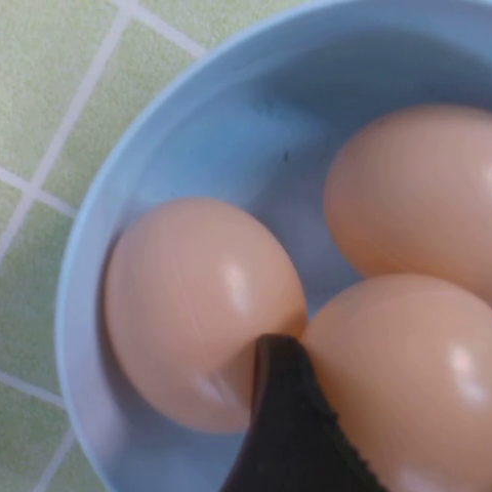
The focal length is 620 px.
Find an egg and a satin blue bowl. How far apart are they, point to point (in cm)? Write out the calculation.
Egg: at (204, 306), depth ≈ 11.8 cm
Satin blue bowl: at (95, 257), depth ≈ 12.3 cm
Offset across the image ≈ 2.3 cm
Depth offset = 12.3 − 11.8 = 0.5 cm
Straight-line distance = √(offset across the image² + depth offset²) = √(2.3² + 0.5²) = 2.4 cm
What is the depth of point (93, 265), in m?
0.123
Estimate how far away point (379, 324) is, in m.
0.106
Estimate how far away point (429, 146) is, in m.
0.115
